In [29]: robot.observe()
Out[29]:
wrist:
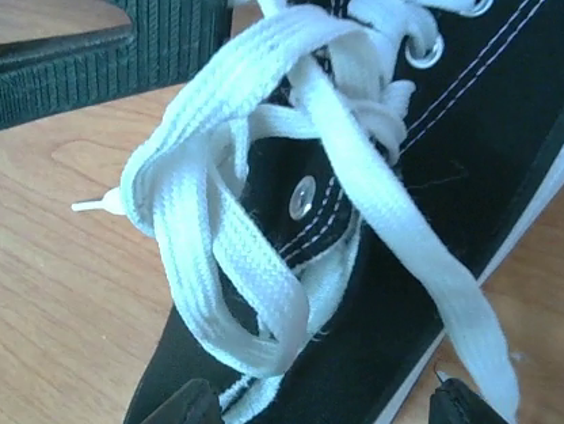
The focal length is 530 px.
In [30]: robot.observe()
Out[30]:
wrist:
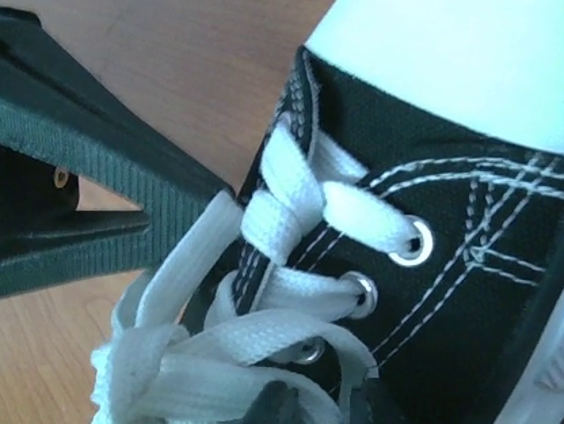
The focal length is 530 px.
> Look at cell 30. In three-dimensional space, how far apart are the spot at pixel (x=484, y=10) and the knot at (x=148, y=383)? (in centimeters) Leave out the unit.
8.8
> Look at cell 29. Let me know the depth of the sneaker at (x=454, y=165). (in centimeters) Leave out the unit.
12.2
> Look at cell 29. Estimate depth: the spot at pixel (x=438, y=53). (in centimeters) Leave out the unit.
12.4
